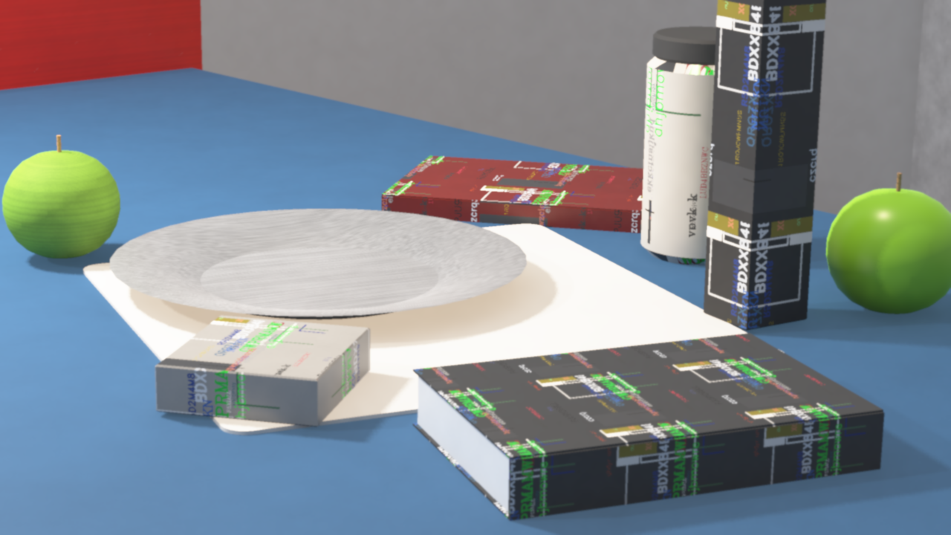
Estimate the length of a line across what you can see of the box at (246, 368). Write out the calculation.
True span ≈ 10.1 cm
Endpoints: (159, 362), (361, 378)
Span in pixels = √((361 − 159)² + (378 − 362)²) = 203 px
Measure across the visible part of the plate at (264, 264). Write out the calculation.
True span ≈ 23.8 cm
Endpoints: (110, 264), (526, 264)
Span in pixels = 526 − 110 = 416 px
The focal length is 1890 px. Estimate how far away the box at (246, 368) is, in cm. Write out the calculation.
Distance = focal length × true span / span in pixels = 1890 × 10.1 / 203 = 94.0 cm
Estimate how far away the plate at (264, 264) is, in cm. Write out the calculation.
Distance = focal length × true span / span in pixels = 1890 × 23.8 / 416 = 108.1 cm
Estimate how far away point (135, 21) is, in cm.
181.1
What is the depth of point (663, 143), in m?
1.152
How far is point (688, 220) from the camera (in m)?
1.154
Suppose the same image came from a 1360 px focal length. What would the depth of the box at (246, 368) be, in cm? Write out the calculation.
Distance = focal length × true span / span in pixels = 1360 × 10.1 / 203 = 67.7 cm
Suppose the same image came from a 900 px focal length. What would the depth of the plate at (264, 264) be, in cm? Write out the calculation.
Distance = focal length × true span / span in pixels = 900 × 23.8 / 416 = 51.5 cm
